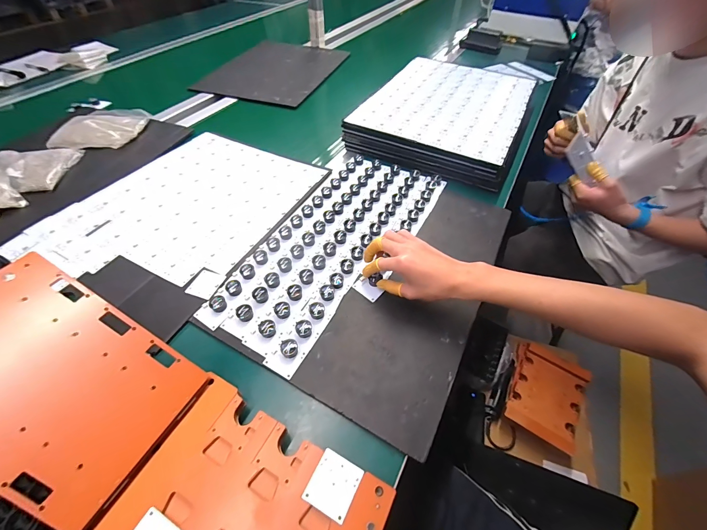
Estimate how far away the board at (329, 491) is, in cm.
30.4
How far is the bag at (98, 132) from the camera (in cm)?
75.1
